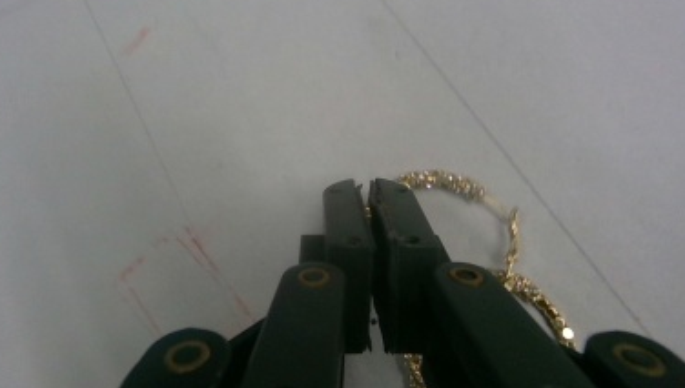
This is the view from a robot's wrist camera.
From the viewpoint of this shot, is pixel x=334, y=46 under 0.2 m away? yep
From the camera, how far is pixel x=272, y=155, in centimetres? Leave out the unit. 12.1
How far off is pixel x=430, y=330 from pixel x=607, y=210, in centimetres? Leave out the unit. 7.2
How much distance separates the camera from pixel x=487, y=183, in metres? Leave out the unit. 0.116
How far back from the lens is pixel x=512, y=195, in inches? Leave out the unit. 4.5
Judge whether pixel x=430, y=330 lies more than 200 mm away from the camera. nope
